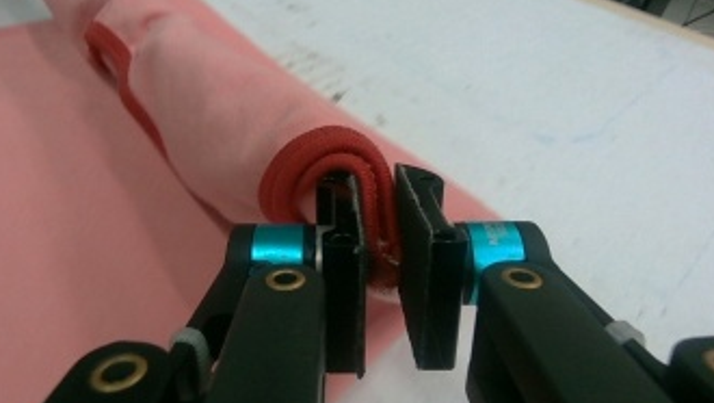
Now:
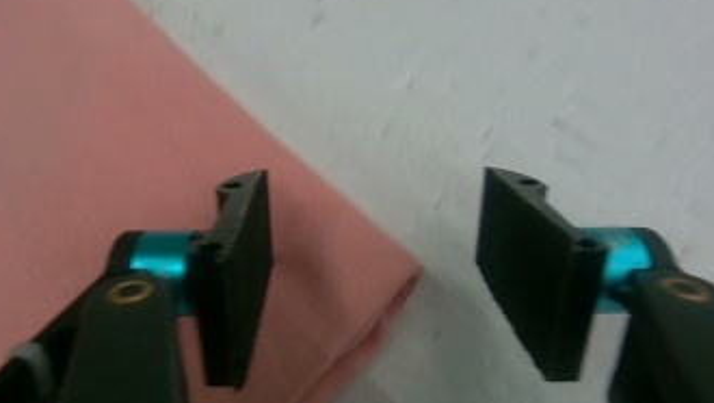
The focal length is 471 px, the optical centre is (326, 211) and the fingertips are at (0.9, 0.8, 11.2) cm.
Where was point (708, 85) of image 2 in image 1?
[604, 215]
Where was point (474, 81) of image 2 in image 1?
[466, 193]
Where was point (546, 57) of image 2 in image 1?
[510, 184]
